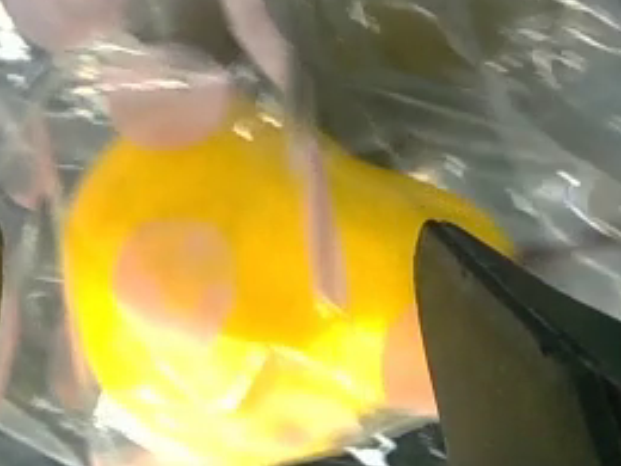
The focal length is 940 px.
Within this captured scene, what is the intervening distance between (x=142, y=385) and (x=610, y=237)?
108mm

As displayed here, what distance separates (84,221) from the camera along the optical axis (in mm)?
174

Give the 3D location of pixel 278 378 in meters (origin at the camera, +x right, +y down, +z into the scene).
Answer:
(-0.006, 0.026, 0.174)

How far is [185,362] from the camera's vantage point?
17.3cm

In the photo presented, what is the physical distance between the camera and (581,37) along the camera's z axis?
0.179 metres

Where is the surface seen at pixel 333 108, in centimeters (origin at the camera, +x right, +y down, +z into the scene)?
(0.5, -2.8, 20.8)

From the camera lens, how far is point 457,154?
0.209 m

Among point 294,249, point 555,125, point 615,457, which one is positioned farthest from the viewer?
point 555,125

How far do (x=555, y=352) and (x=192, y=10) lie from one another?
12.5cm

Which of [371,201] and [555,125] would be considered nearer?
[371,201]

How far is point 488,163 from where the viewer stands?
8.21 inches

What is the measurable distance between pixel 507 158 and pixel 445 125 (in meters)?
0.015

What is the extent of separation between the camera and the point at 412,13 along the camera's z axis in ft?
0.605

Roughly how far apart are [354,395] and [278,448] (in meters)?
0.022

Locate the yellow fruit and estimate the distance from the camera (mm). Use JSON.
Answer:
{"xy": [244, 304], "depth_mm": 169}

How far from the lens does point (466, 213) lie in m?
0.180

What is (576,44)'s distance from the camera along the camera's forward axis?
180 mm

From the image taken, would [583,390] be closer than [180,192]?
Yes
